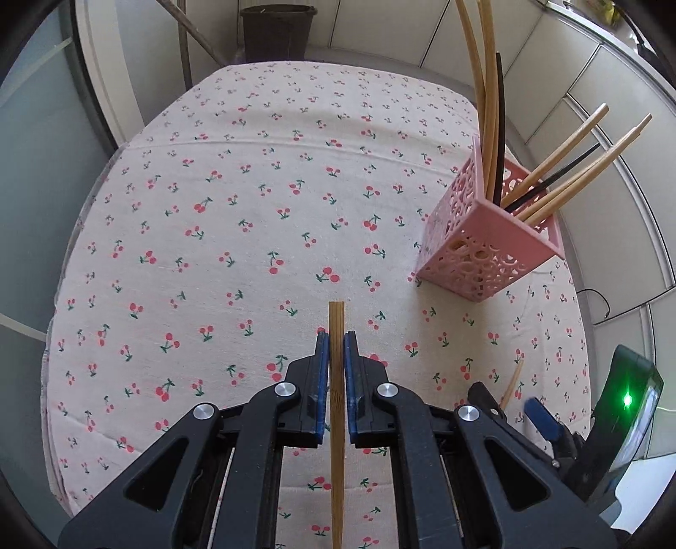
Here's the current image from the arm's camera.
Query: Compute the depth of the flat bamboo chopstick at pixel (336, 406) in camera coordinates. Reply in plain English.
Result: Its depth is about 4.3 inches.
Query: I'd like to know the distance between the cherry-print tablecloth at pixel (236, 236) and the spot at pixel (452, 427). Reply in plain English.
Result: Roughly 7.6 inches.
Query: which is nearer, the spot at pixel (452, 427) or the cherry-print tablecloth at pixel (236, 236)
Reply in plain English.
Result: Going with the spot at pixel (452, 427).
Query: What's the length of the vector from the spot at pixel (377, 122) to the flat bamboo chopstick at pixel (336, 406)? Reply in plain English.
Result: Estimated: 11.9 inches.
